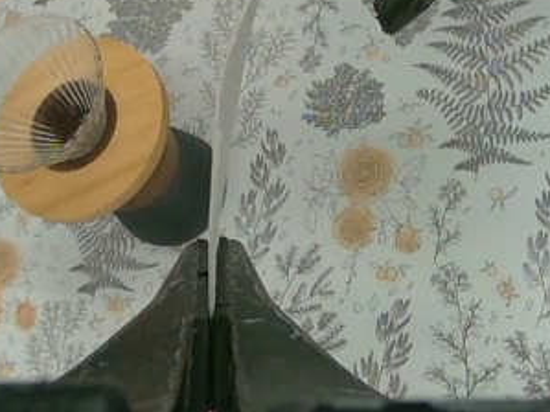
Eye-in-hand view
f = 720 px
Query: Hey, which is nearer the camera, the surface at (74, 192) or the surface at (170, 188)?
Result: The surface at (74, 192).
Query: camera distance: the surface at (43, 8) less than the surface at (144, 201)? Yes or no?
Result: No.
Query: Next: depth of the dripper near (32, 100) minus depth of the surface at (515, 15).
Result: -3.2 in.
